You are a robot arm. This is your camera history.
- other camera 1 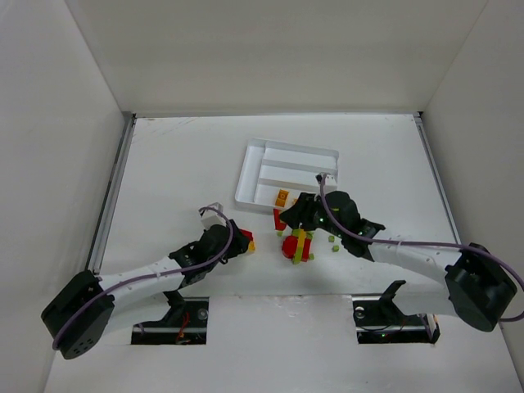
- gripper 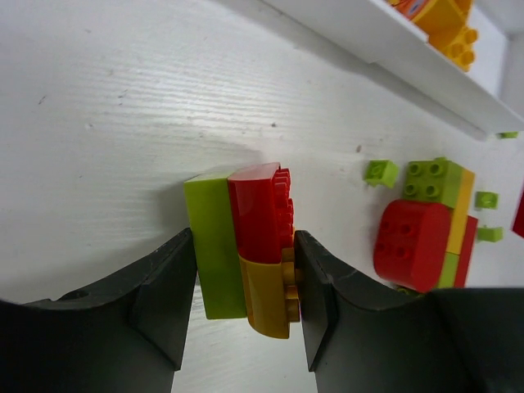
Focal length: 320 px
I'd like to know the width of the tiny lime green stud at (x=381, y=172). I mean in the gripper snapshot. Roughly 2.2 centimeters
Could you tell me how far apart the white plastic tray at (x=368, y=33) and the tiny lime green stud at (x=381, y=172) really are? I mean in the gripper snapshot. Roughly 8.7 centimeters
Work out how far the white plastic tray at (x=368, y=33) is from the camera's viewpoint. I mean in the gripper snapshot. Roughly 18.1 centimeters
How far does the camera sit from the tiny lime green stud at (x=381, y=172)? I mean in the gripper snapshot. Roughly 21.7 centimeters
